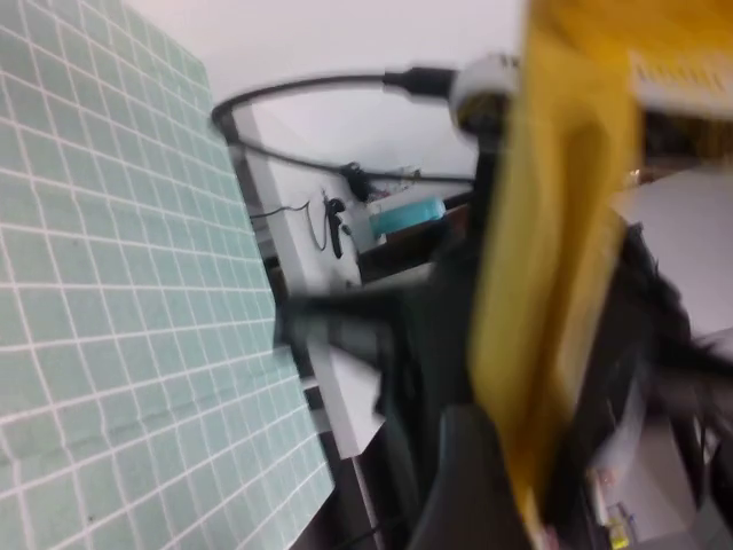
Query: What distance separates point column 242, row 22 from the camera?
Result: It's about 80.7cm away.
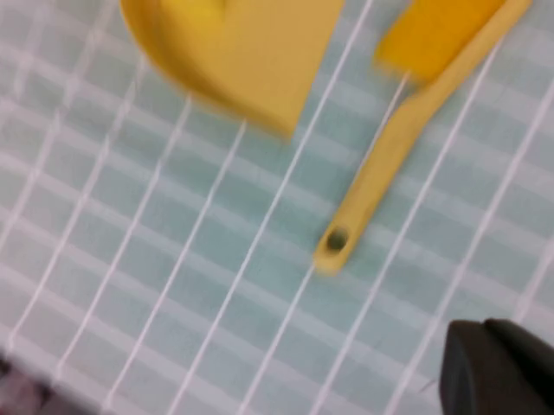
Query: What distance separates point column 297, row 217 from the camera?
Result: It's about 40.1cm away.
